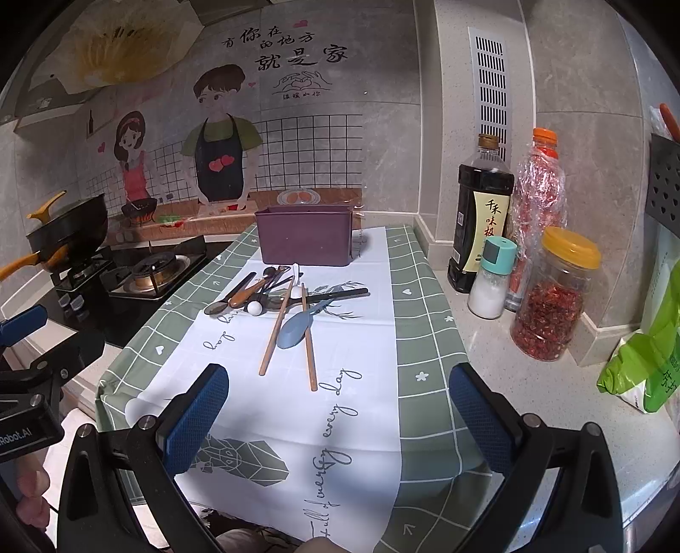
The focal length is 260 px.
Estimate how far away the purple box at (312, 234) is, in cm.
51.4
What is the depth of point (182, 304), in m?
0.389
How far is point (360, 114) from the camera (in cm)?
53.2
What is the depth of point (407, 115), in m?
0.517
